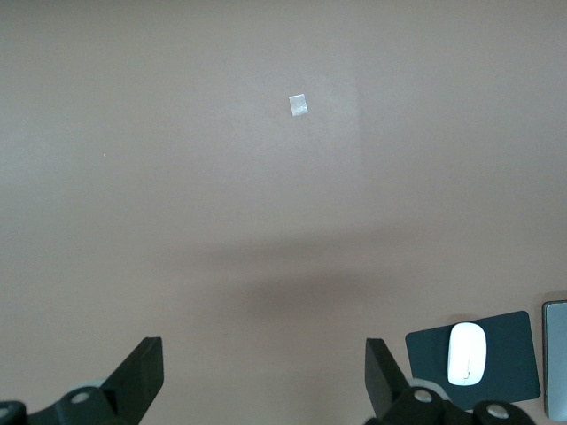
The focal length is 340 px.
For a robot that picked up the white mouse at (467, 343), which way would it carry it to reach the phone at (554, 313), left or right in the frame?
right
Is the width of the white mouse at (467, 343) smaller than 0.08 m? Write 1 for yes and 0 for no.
1
